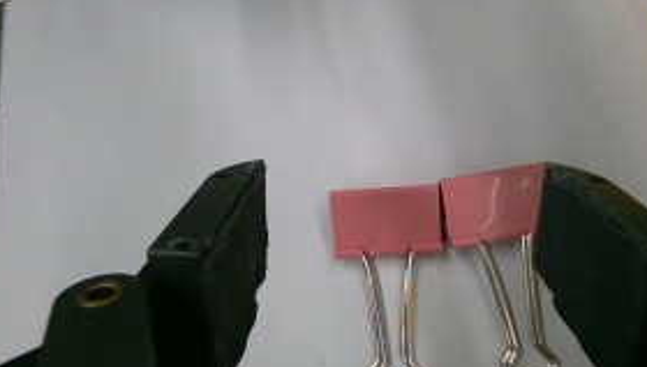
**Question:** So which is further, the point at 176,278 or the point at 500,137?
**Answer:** Of the point at 176,278 and the point at 500,137, the one with the larger depth is the point at 500,137.

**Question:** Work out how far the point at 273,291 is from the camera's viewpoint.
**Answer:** In camera coordinates, the point at 273,291 has a depth of 7.9 inches.

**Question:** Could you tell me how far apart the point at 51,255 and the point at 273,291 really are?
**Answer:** distance from the point at 51,255 to the point at 273,291 is roughly 3.7 inches

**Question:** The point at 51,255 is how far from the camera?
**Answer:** The range from the camera to the point at 51,255 is 8.5 inches.

